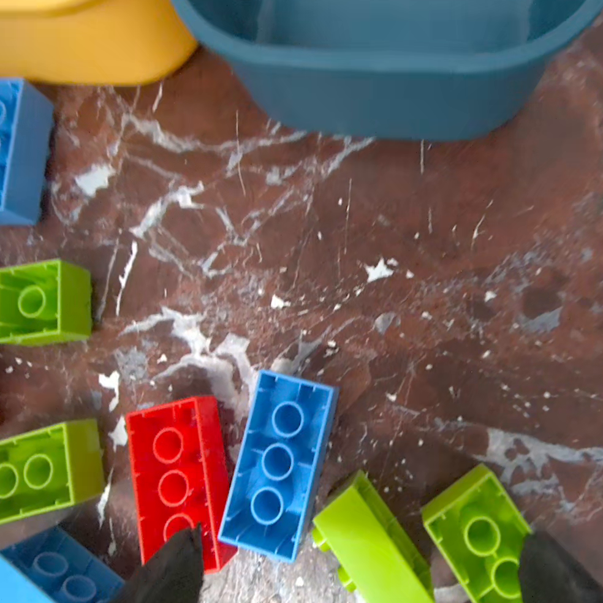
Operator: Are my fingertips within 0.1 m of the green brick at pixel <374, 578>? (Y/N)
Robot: Y
